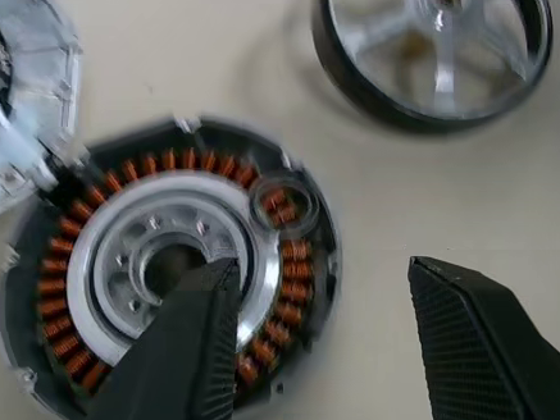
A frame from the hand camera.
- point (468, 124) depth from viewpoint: 16.7 cm
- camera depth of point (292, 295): 13.2 cm
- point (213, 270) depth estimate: 11.5 cm
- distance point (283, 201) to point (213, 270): 3.8 cm
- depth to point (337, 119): 18.4 cm
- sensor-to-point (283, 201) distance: 14.5 cm
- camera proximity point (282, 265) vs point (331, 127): Point (282, 265)
